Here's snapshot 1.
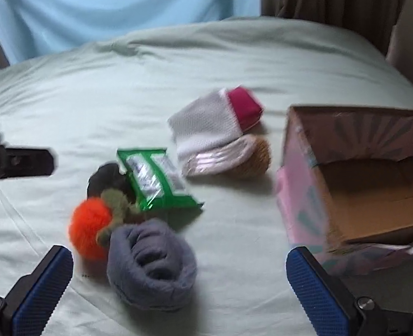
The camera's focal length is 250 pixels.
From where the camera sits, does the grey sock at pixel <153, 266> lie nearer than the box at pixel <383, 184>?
Yes
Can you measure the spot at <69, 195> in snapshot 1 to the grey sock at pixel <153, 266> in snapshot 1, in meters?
Approx. 0.199 m
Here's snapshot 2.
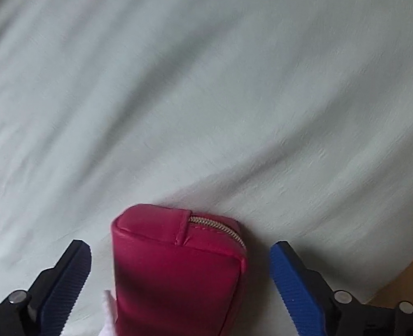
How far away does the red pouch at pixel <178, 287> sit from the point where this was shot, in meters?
Approx. 0.097 m
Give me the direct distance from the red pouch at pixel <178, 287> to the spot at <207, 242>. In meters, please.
Approx. 0.023 m
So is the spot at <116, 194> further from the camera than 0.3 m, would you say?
No
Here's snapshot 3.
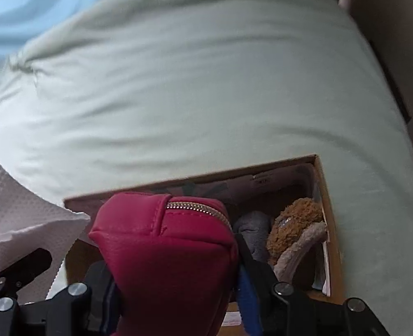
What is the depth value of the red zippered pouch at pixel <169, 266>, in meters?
Approx. 0.083 m
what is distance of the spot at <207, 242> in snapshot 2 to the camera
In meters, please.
Approx. 0.098 m
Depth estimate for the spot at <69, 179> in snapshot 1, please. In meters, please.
Approx. 0.332 m
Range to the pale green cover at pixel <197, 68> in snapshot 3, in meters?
Approx. 0.382 m
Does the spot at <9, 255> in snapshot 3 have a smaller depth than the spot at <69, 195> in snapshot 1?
Yes
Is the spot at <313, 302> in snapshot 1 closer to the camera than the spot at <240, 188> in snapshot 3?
Yes
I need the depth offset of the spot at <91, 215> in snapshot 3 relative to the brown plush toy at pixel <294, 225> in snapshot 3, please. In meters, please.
Approx. 0.095 m
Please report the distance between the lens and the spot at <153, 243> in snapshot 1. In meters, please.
Approx. 0.198 m
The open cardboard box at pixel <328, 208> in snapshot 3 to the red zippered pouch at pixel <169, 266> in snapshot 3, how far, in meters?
Approx. 0.171 m
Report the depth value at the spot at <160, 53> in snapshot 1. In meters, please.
Approx. 0.569 m
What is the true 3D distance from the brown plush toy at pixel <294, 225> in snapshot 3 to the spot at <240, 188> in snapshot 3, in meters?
Approx. 0.078 m
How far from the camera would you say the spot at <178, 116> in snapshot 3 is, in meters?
Approx. 0.370 m
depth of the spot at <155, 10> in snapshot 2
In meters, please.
Approx. 0.123 m
